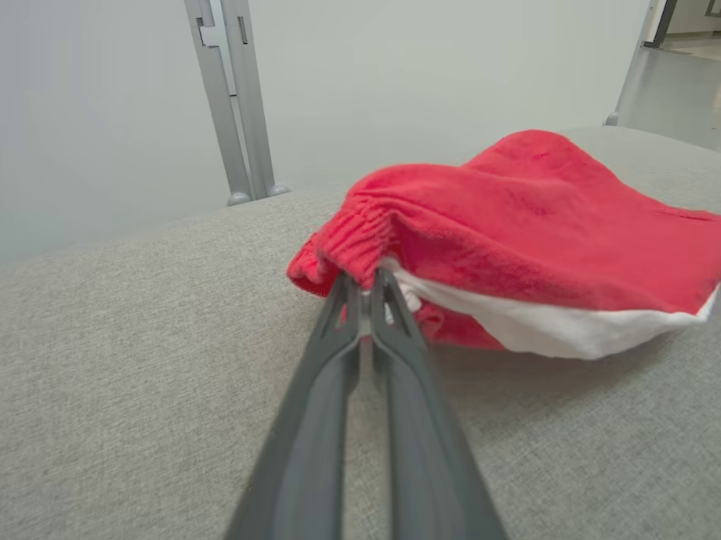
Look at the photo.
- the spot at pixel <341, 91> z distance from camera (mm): 637
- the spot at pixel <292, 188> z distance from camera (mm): 690
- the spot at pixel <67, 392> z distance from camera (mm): 187
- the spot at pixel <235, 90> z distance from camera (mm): 565
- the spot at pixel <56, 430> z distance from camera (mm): 171
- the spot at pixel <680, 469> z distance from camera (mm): 162
